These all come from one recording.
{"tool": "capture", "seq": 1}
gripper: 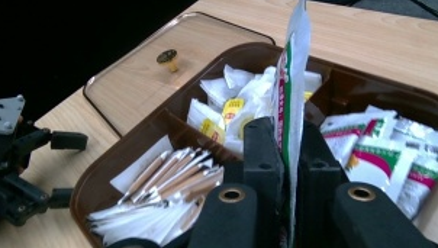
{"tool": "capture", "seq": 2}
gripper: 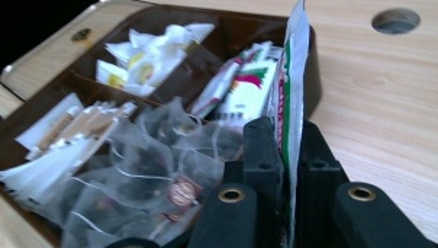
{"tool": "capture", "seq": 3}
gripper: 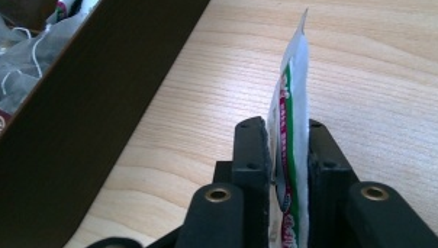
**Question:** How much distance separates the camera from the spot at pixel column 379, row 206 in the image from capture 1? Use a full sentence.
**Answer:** Measured from the camera, the spot at pixel column 379, row 206 in the image from capture 1 is 6.3 centimeters away.

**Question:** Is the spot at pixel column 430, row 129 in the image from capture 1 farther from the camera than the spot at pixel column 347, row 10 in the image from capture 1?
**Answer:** No

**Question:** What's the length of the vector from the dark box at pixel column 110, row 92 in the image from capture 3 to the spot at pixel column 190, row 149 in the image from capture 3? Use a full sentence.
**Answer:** The estimated distance from the spot at pixel column 190, row 149 in the image from capture 3 to the dark box at pixel column 110, row 92 in the image from capture 3 is 5.3 centimeters.

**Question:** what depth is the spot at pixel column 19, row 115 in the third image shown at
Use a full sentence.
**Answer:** The estimated depth of the spot at pixel column 19, row 115 in the third image shown from the camera is 13.9 centimeters.

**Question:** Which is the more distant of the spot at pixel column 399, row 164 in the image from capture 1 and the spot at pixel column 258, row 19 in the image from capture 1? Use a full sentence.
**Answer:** Of the spot at pixel column 399, row 164 in the image from capture 1 and the spot at pixel column 258, row 19 in the image from capture 1, the one farther from the camera is the spot at pixel column 258, row 19 in the image from capture 1.

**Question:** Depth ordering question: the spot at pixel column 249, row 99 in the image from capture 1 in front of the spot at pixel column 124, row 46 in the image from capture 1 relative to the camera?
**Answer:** Yes

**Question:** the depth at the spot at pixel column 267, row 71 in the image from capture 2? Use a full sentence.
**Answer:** The depth of the spot at pixel column 267, row 71 in the image from capture 2 is 26.4 centimeters.

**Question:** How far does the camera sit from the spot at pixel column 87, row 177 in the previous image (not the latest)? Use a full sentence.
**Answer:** The distance from the camera to the spot at pixel column 87, row 177 in the previous image (not the latest) is 25.2 centimeters.

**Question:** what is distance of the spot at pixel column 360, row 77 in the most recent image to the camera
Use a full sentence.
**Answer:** The spot at pixel column 360, row 77 in the most recent image appears at a camera distance of 15.8 centimeters.

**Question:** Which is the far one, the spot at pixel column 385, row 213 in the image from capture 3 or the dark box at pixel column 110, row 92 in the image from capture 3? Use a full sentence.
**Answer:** Of the spot at pixel column 385, row 213 in the image from capture 3 and the dark box at pixel column 110, row 92 in the image from capture 3, the more remote from the camera is the dark box at pixel column 110, row 92 in the image from capture 3.

